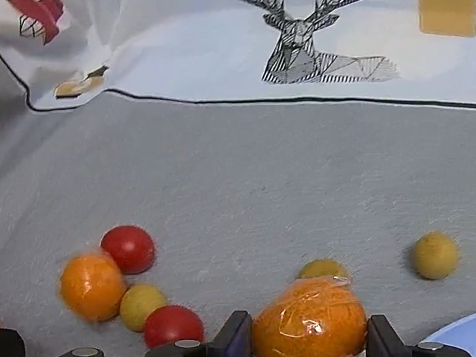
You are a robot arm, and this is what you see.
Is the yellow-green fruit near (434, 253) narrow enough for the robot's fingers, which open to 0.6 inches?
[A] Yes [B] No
B
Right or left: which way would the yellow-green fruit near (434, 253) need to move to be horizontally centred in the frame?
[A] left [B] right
A
